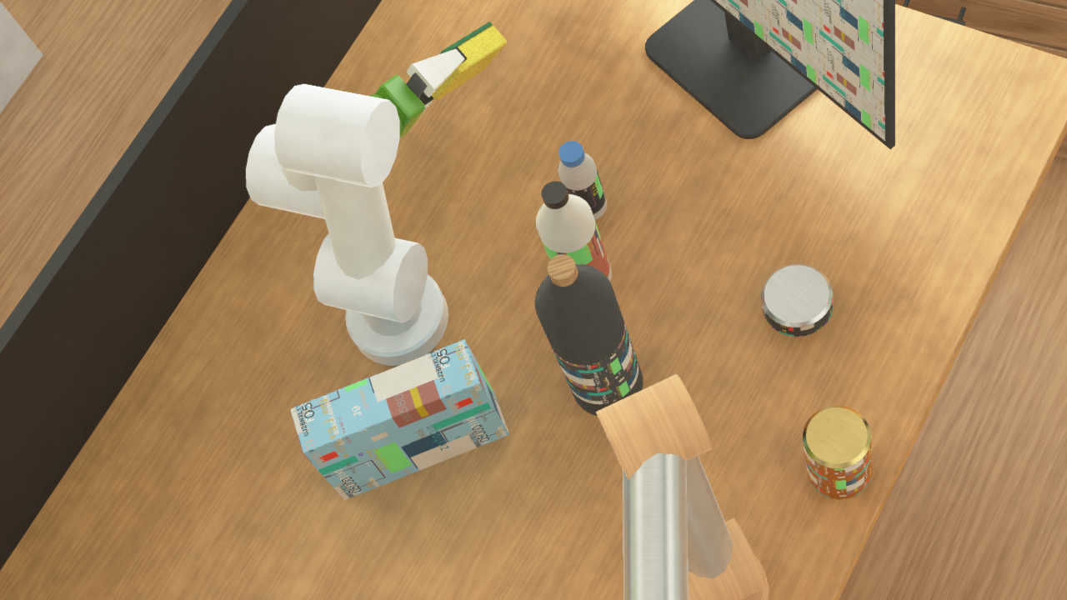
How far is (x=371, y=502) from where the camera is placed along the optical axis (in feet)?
6.501

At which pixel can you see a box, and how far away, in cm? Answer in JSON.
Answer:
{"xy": [400, 421], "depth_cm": 185.9}

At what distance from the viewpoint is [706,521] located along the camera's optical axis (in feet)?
5.494

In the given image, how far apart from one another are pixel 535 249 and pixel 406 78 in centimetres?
33.9

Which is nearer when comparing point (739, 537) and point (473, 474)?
point (739, 537)

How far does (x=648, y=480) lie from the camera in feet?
5.188

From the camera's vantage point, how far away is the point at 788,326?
1941mm

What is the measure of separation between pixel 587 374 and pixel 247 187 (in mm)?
454

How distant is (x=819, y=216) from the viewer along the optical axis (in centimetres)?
203.3

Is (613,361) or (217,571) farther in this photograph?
(217,571)

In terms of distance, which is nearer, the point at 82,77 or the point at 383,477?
the point at 383,477

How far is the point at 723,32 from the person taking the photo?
7.117ft

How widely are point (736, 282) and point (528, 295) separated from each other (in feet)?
0.857

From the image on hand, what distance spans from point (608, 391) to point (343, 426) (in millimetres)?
309

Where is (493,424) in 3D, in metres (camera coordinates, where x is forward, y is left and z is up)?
(1.945, 0.048, -0.148)

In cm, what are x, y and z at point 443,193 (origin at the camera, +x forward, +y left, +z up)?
(215.6, 11.9, 14.0)

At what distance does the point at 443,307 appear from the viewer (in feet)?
6.710

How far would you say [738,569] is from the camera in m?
1.725
